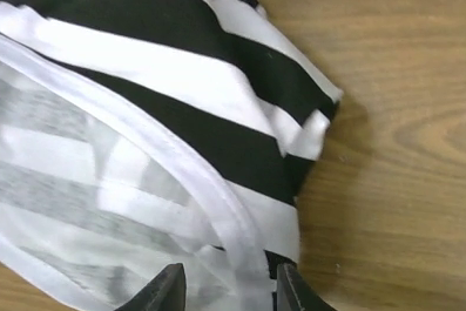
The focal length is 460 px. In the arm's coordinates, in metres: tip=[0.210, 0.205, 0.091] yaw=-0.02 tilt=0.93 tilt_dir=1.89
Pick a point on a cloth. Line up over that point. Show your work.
Cloth: pixel (116, 122)
Spot straight below the gripper: (244, 272)
Gap right in the picture ≈ -0.041 m
Gap up in the picture ≈ 0.052 m
Picture right, in the arm's axes = (cos(yaw), sin(yaw)) = (cos(-0.02), sin(-0.02)) = (1.000, -0.020)
Picture up, in the arm's axes = (-sin(yaw), cos(yaw)) = (0.020, 1.000)
Move = gap right × picture right + gap up × picture up = -0.041 × (1.000, -0.020) + 0.052 × (0.020, 1.000) = (-0.040, 0.053) m
New position = tip + move = (0.210, 0.205) + (-0.040, 0.053) = (0.170, 0.258) m
Distance to move = √((-0.040)² + 0.053²) = 0.066 m
Lined up before moving (within 0.02 m)? 0.066 ≥ 0.02, so no
